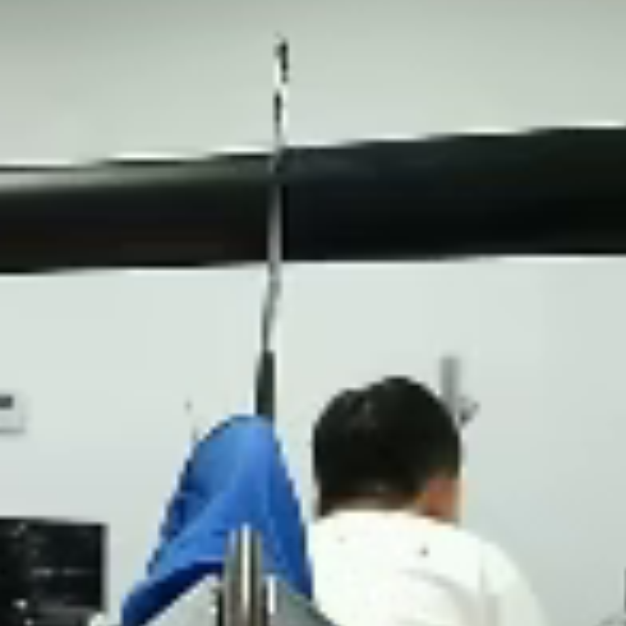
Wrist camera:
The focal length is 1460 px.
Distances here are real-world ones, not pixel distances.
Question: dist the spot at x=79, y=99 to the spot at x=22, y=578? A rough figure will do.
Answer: ~1.0 m

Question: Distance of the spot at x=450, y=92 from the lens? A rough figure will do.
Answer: ~2.5 m

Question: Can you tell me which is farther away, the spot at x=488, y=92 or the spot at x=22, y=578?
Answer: the spot at x=488, y=92

